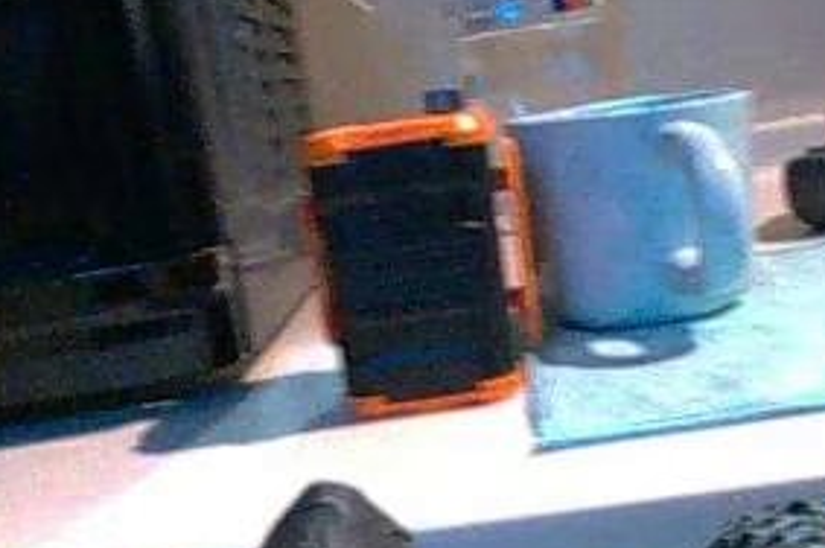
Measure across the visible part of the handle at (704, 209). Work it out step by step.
Real size: about 5.1 cm
Endpoints: (703, 126), (706, 283)
Size in pixels = sqrt((706 - 703)^2 + (283 - 126)^2) = 157 px
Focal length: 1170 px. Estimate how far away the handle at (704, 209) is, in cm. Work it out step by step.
Distance from the camera = focal length * real size / size in pixels = 1170 * 5.1 / 157 = 38.0 cm
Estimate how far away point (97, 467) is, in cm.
35.9
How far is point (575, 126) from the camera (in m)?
0.390
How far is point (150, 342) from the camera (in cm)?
40.1
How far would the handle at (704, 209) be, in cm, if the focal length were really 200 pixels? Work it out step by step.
Distance from the camera = focal length * real size / size in pixels = 200 * 5.1 / 157 = 6.5 cm
